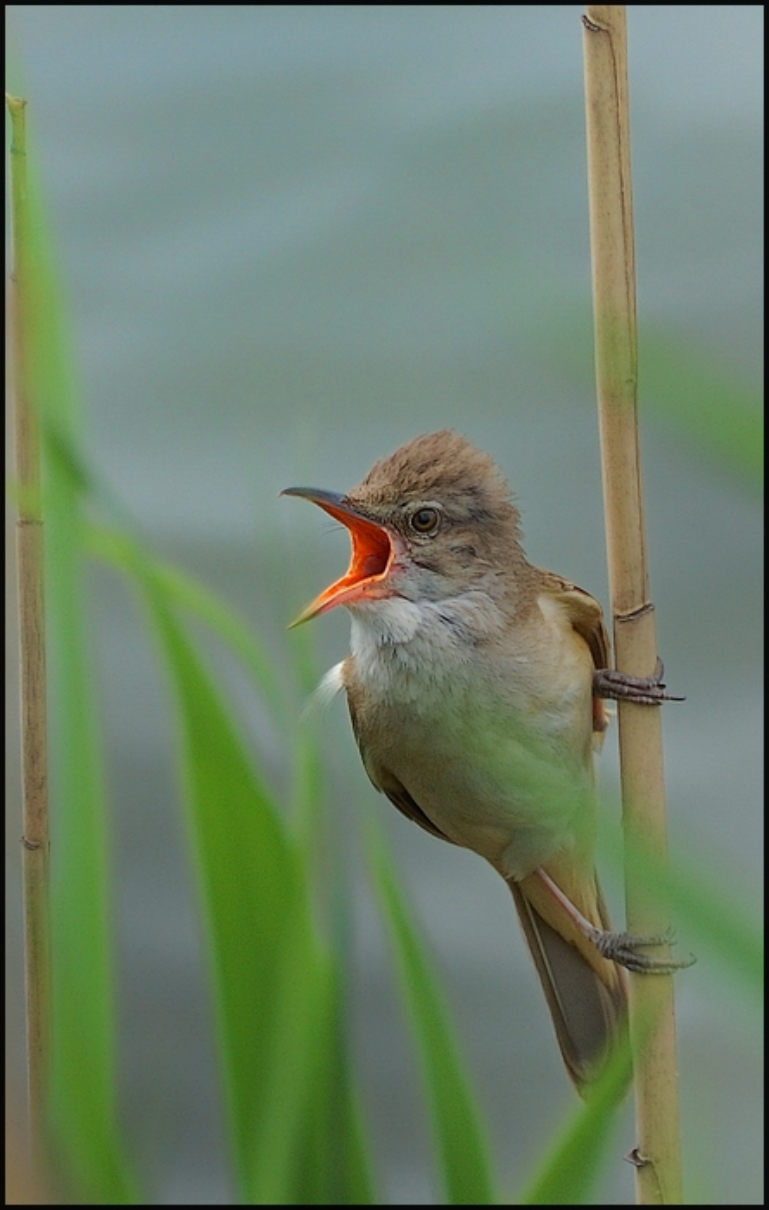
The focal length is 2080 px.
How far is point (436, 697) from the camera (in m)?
0.547
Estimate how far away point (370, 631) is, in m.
0.555
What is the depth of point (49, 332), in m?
0.333
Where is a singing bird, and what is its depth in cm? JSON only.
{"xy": [486, 709], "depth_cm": 54.8}
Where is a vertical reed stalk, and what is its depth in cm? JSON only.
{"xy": [626, 585], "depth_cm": 46.8}
